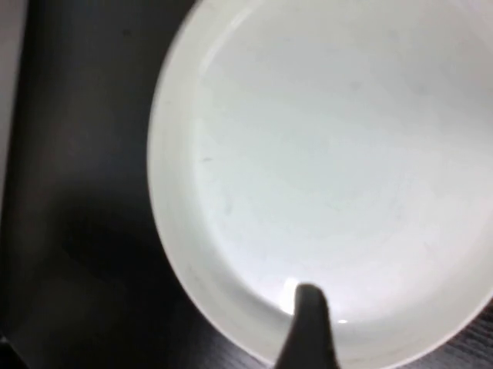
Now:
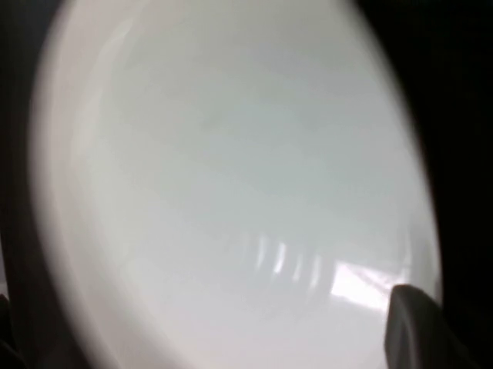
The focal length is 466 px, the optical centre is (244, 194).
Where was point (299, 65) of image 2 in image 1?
[329, 80]
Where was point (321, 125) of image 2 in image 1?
[340, 123]
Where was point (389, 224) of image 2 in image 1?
[379, 197]
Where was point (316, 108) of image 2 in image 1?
[338, 111]
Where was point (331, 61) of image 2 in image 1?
[353, 80]
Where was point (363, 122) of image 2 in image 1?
[370, 124]
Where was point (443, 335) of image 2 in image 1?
on the gripper
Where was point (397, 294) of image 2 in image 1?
on the gripper
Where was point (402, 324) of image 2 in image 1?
on the gripper
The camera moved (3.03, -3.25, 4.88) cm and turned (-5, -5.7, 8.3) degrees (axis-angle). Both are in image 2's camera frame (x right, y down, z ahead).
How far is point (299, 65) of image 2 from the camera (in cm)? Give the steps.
In image 1: (329, 80)
Lens distortion: small
With the camera's turn undone = (329, 80) rotated by (5, 5.7, -8.3) degrees = (359, 18)
Disparity in x = 359 - 299 = 60 px
Pixels from centre = 359 - 244 = 115 px
Depth = (focal length * move right - pixels from centre * move ahead) / disparity = (466 * 3.03 - 115 * 4.88) / 60 = (1411.98 - 561.2) / 60 = 850.78 / 60 = 14.2 cm
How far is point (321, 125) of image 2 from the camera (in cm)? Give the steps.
In image 1: (340, 123)
Lens distortion: small
With the camera's turn undone = (340, 123) rotated by (5, 5.7, -8.3) degrees = (377, 61)
Disparity in y = 61 - 125 = -64 px
Pixels from centre = 61 - 194 = -133 px
Depth = (focal length * move down - pixels from centre * move ahead) / disparity = (466 * (-3.25) - (-133) * 4.88) / (-64) = (-1514.5 - (-649.04)) / (-64) = -865.46 / (-64) = 13.5 cm
